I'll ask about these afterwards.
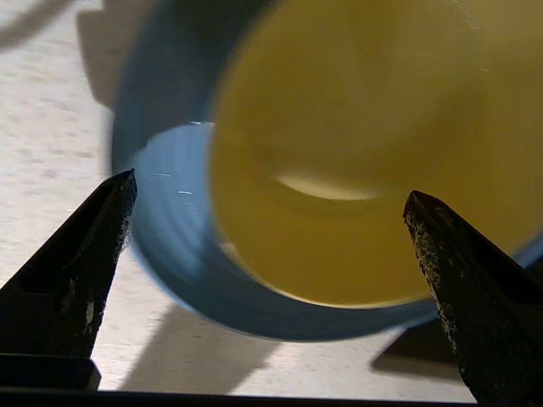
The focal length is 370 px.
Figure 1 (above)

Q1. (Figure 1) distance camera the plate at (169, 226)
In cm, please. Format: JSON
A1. {"answer_cm": 15.9}

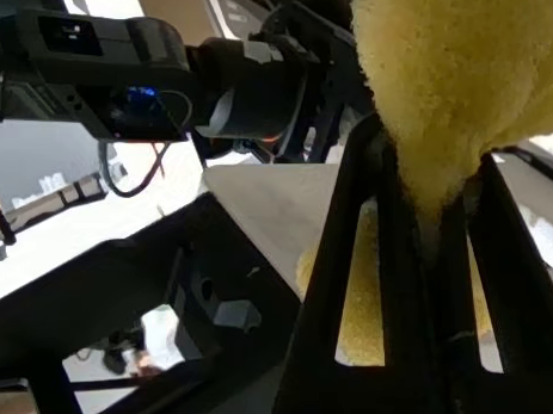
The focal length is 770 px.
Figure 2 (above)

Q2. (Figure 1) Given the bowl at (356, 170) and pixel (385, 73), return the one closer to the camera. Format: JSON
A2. {"answer": "pixel (385, 73)"}

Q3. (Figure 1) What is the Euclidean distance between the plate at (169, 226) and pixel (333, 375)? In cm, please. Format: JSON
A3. {"answer_cm": 22.3}

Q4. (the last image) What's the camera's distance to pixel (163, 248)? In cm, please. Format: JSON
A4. {"answer_cm": 32.9}

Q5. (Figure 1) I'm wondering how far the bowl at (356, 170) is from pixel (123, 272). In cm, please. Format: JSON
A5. {"answer_cm": 13.4}

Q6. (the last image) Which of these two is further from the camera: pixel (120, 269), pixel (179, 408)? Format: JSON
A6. {"answer": "pixel (120, 269)"}

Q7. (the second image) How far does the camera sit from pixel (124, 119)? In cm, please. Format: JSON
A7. {"answer_cm": 59.9}

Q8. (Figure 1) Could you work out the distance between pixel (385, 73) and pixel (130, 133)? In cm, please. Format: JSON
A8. {"answer_cm": 9.7}

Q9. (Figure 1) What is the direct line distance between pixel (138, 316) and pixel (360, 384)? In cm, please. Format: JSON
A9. {"answer_cm": 21.4}

